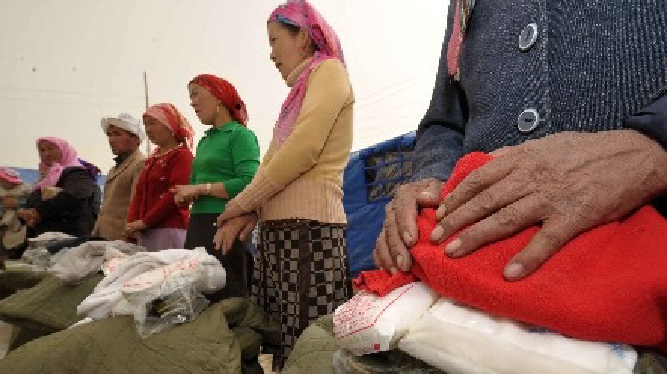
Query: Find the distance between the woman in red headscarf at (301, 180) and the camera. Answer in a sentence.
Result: It's roughly 1.8 meters from the lens.
